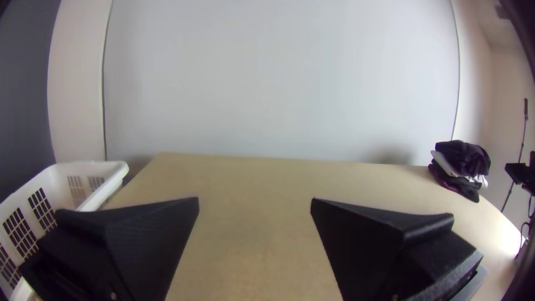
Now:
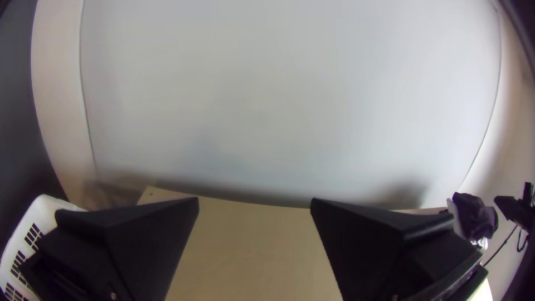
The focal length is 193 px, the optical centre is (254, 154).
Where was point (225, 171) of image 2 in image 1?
[227, 141]
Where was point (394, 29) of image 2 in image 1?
[344, 20]
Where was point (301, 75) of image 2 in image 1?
[279, 58]
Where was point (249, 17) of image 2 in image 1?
[241, 22]
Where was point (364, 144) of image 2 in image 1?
[338, 109]
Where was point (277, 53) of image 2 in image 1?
[261, 44]
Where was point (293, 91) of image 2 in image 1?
[275, 70]
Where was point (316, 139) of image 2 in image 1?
[298, 106]
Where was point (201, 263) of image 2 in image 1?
[211, 186]
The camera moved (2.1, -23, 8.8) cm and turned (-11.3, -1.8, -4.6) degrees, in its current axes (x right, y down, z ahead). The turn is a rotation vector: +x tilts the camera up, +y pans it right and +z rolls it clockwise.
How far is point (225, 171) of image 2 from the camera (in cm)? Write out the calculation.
Same point in image 1: (227, 141)
Lens distortion: small
Corrected for the turn = (227, 141) rotated by (11.3, 1.8, 4.6) degrees = (235, 100)
Parallax in y = 100 - 171 = -71 px
Pixels from centre = 100 - 154 = -54 px
Depth = (focal length · move down - pixels from centre · move ahead) / parallax = (193 · (-23) - (-54) · 8.8) / (-71) = (-4439 - (-475.2)) / (-71) = -3963.8 / (-71) = 55.8 cm
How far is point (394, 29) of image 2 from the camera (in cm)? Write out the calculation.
Same point in image 1: (344, 20)
Lens distortion: too large to triangulate
Depth by eye ≈ 31.5 cm
